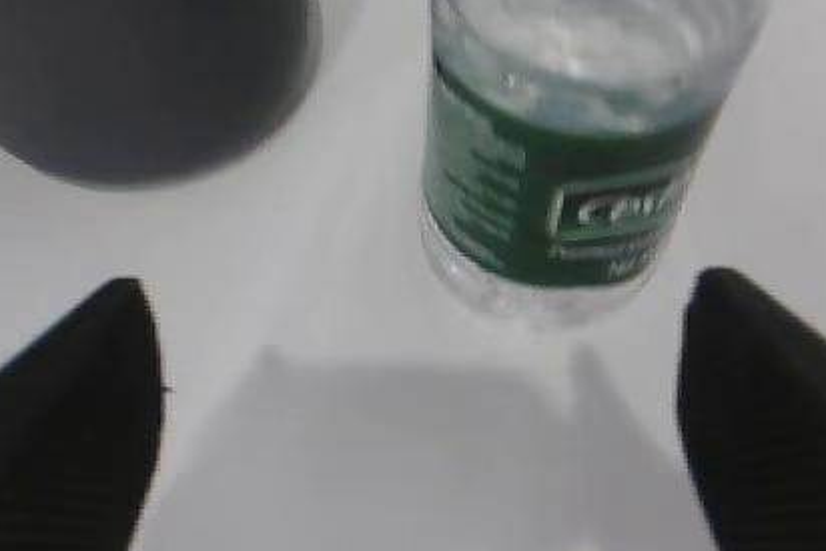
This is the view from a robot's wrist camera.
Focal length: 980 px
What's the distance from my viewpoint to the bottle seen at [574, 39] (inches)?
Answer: 6.1 in.
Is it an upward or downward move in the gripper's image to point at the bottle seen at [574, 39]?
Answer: Up.
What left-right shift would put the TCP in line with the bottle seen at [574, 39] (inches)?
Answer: Right by 1.0 in.
